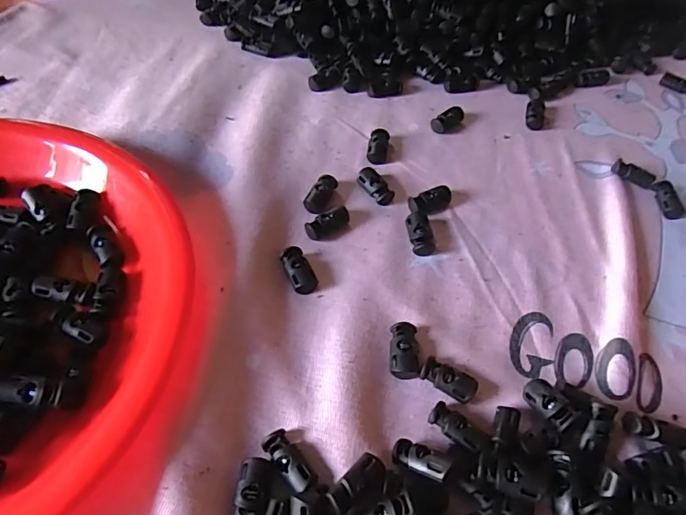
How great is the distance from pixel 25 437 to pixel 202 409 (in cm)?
7.5

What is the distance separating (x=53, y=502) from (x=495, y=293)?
228 millimetres

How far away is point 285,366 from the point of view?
234mm

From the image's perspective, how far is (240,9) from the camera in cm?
40.3

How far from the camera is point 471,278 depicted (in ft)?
0.91

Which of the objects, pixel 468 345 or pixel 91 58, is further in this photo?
pixel 91 58

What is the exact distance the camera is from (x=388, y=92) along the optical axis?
0.37 metres

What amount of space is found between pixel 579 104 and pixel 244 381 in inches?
13.34

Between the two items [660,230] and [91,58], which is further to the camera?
[91,58]

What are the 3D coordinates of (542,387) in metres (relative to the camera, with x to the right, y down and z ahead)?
(0.095, 0.062, 0.226)

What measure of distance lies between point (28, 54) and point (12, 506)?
0.34 metres

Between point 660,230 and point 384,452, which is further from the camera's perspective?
point 660,230

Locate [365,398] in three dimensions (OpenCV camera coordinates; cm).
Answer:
(1.1, 6.7, 22.6)

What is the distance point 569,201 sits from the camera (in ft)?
1.04

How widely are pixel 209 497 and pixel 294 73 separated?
0.31 meters

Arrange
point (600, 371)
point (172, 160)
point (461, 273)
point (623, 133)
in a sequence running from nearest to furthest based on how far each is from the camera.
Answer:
point (600, 371)
point (461, 273)
point (172, 160)
point (623, 133)

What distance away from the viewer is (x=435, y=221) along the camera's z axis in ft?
0.99

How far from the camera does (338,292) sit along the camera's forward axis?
263mm

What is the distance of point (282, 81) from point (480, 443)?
0.30 m

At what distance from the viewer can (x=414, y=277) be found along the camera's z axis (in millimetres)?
274

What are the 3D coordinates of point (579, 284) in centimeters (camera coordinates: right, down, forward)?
(13.9, 1.6, 27.9)

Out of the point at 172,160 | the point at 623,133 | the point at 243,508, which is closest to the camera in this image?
the point at 243,508

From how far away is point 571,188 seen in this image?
0.33 metres
